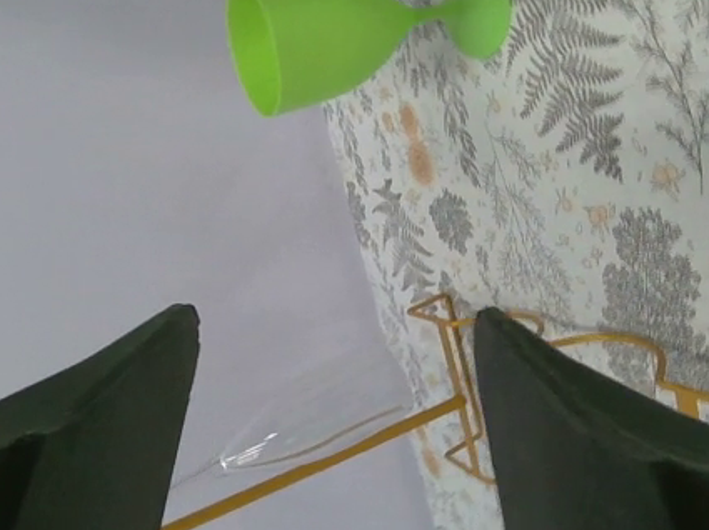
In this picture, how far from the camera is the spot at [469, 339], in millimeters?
~604 millimeters

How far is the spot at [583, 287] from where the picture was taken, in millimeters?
~443 millimeters

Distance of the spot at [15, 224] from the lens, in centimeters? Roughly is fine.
~63 centimeters

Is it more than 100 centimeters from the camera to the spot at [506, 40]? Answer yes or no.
no

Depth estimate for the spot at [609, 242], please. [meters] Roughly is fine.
~0.41 meters

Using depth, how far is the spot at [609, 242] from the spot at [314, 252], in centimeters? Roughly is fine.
~41 centimeters

